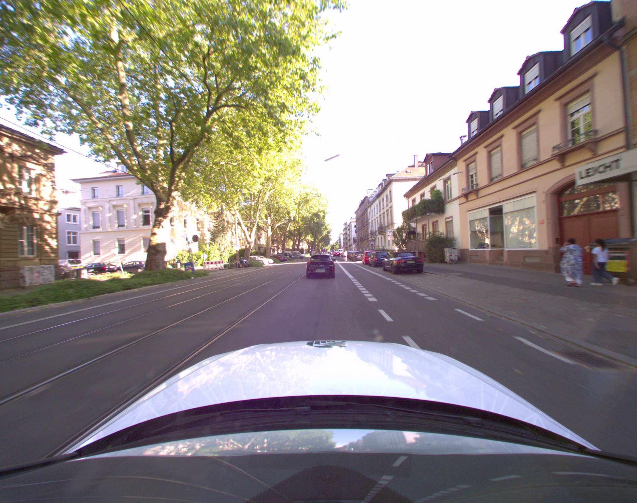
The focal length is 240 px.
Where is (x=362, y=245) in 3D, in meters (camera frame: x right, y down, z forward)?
(12.50, -1.30, 76.17)

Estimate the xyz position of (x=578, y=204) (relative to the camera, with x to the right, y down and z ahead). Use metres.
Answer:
(11.81, -2.06, 11.00)

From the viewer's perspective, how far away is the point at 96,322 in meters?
6.00

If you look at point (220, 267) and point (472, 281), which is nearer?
point (472, 281)

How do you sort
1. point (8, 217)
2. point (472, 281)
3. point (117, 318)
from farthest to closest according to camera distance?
point (8, 217)
point (472, 281)
point (117, 318)

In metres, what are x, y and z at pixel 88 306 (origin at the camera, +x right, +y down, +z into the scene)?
(-8.31, 1.97, 8.45)

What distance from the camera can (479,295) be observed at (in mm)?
7350

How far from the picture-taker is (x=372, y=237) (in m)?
57.0

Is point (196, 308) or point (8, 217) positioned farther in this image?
point (8, 217)

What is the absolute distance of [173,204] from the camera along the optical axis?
17238mm

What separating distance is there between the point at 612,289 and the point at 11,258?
101 ft

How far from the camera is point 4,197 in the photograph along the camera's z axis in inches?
618

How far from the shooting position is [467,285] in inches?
361

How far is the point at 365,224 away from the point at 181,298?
2330 inches

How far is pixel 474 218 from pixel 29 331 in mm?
21093

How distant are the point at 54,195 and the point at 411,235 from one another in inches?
1275

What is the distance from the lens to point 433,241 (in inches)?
788

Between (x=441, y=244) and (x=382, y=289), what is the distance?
1213 cm

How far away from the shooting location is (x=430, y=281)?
10705 mm

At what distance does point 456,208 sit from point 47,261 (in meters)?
31.8

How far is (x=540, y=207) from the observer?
37.7ft

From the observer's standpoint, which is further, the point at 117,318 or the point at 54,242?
the point at 54,242

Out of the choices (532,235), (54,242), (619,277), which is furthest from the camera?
(54,242)
